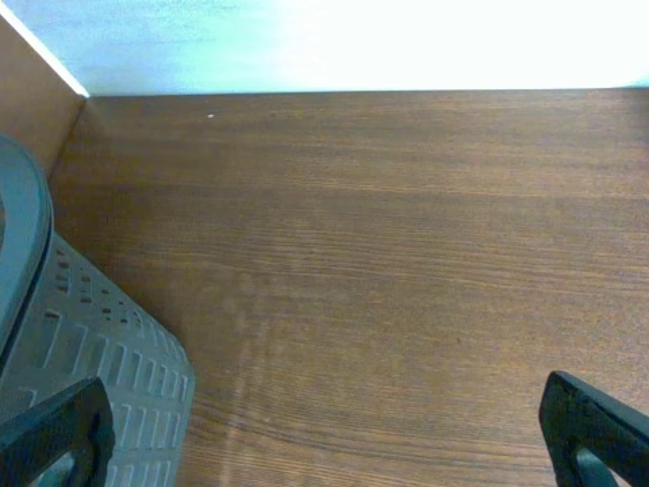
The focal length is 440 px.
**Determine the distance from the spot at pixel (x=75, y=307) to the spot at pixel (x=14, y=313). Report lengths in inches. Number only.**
3

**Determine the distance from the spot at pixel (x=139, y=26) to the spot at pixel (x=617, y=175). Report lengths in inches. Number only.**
23

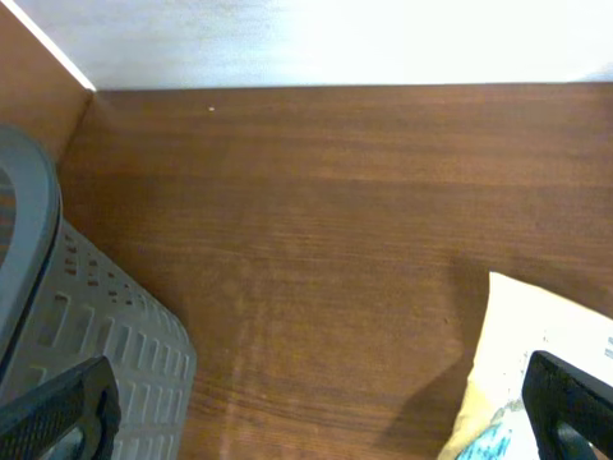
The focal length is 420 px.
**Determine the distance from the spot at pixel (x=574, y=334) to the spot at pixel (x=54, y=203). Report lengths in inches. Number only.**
15

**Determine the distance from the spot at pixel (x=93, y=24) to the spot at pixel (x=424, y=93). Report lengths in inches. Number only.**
18

